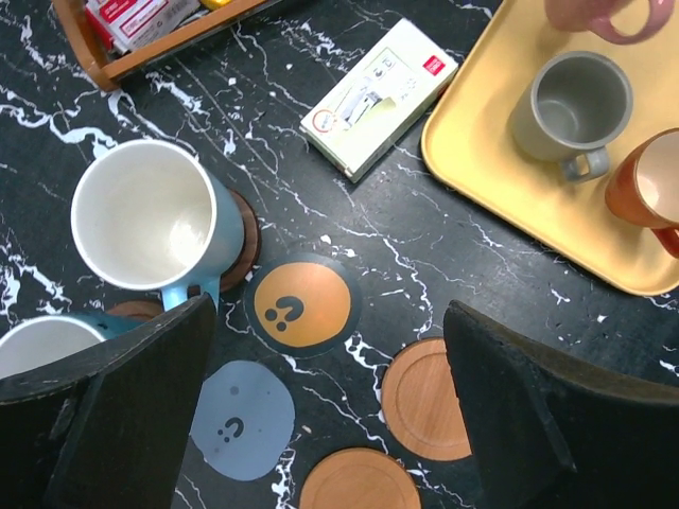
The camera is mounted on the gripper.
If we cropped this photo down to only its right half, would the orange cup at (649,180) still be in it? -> Yes
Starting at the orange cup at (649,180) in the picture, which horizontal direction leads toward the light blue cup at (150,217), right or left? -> Left
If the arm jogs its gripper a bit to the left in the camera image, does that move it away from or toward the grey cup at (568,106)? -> Away from
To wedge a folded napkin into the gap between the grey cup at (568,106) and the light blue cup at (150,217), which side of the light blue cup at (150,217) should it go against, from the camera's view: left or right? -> Right
